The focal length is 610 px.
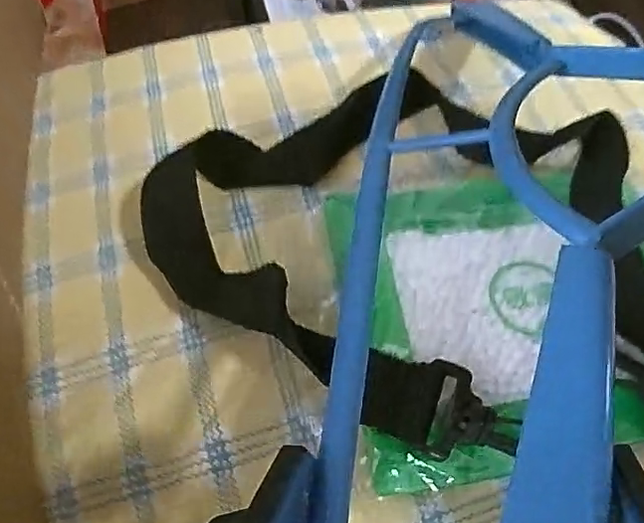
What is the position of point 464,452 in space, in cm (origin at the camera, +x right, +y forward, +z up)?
(4.4, 18.5, -6.1)

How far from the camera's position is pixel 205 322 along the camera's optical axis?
0.738ft

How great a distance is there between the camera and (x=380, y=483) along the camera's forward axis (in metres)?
0.184

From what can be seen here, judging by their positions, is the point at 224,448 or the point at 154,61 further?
the point at 154,61

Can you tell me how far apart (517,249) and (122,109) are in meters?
0.200

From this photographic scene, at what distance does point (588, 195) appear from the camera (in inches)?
9.39

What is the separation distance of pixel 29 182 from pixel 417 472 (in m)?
0.215

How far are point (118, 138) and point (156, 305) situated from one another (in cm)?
9.7

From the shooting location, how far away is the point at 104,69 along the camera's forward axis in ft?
1.015

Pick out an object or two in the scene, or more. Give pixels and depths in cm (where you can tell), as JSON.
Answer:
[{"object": "blue hanger", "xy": [558, 418]}, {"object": "black strap", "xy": [174, 225], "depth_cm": 22.4}, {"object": "yellow checked tablecloth", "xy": [130, 358], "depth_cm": 21.7}]

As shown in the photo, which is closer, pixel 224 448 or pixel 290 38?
pixel 224 448

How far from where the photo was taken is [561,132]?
271mm

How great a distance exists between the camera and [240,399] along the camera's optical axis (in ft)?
0.681

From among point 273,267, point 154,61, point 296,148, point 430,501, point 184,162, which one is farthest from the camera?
point 154,61

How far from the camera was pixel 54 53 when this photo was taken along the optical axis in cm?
57.6

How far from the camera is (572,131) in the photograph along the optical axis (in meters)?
0.269

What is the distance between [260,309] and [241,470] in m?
0.054

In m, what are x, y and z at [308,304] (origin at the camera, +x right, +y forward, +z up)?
(-0.005, 0.228, -0.016)
